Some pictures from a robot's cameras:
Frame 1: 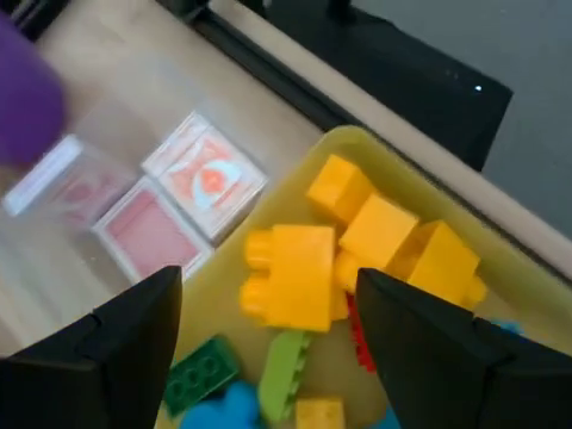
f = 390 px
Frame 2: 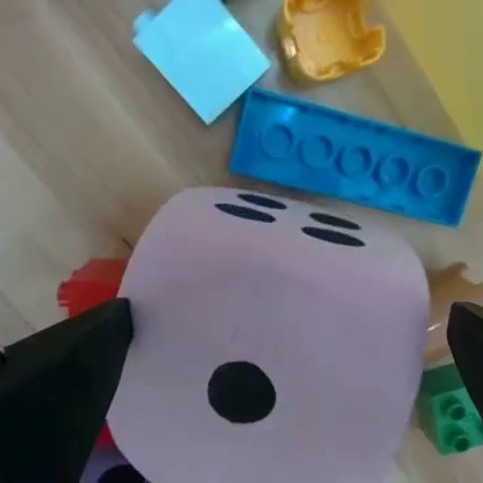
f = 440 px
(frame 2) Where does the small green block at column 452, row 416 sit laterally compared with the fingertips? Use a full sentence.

Laterally, the small green block at column 452, row 416 lies away from the gripper tips by 0.075 m to the right.

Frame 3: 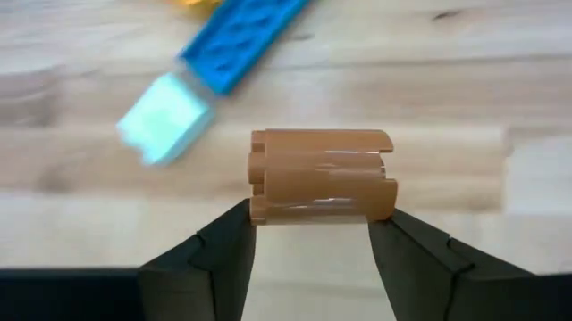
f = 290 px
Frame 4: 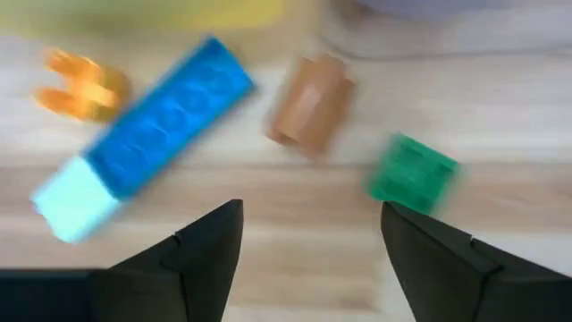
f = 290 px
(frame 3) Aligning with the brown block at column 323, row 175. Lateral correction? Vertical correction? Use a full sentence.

Pointing the fingers straight at the brown block at column 323, row 175 calls for a shift of 0.000 m to the right and 0.023 m up.

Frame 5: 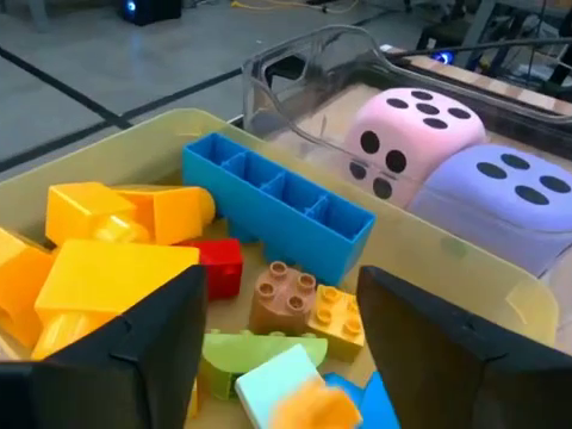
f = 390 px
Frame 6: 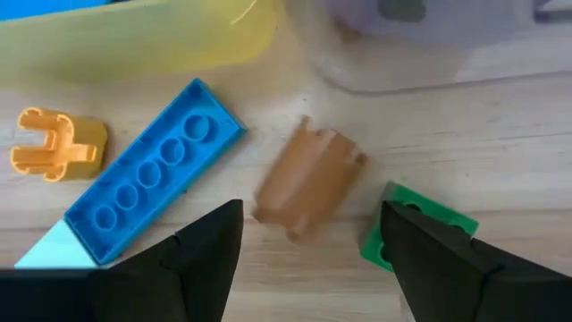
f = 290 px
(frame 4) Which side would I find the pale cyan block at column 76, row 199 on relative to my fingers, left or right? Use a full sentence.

To bring the tool in line with the pale cyan block at column 76, row 199, nudge it left.

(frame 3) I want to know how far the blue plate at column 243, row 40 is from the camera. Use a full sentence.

The blue plate at column 243, row 40 appears at a camera distance of 0.151 m.

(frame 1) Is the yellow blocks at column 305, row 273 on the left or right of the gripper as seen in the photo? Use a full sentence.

Compared with the jaws, the yellow blocks at column 305, row 273 are off to the right.

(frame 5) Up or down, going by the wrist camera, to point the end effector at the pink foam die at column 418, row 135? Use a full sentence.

Aiming the end effector at the pink foam die at column 418, row 135 requires, in the camera image, a move up.

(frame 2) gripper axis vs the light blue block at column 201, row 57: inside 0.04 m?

no

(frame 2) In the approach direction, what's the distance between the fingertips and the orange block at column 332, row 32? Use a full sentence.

Projected onto the approach axis, the distance from the fingertips to the orange block at column 332, row 32 comes to 0.070 m.

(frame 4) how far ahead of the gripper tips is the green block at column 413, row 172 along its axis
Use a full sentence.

Depth-wise, along the approach, the green block at column 413, row 172 lies in front of the fingers by 0.020 m.

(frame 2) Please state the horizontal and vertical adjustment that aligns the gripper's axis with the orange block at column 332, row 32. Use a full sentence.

The lateral and vertical move bringing the gripper in line with the orange block at column 332, row 32 is 0.017 m to the right and 0.071 m up.

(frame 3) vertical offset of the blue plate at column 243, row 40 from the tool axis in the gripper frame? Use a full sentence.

According to the wrist camera, the blue plate at column 243, row 40 sits relative to the claw's center line at 0.062 m up.

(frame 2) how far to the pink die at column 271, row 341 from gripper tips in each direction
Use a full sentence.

The fingertips will meet the pink die at column 271, row 341 after a gripper-frame move of 0.006 m to the left, 0.003 m down and 0.006 m back.

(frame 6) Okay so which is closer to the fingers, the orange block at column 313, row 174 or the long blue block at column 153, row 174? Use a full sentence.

Given the orange block at column 313, row 174 and the long blue block at column 153, row 174, the closer one to the gripper is the orange block.

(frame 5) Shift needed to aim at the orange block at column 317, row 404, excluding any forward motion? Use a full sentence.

For the TCP to aim directly at the orange block at column 317, row 404, the required in-plane correction is 0.016 m to the right and 0.066 m down.

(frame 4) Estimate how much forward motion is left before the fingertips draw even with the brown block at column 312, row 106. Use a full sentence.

Ignoring sideways offset, the brown block at column 312, row 106 is ahead of the fingertips along the tool axis by 0.035 m.

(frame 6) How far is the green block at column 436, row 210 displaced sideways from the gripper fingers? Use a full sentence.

The side offset from the fingertips to the green block at column 436, row 210 works out to 0.041 m to the right.

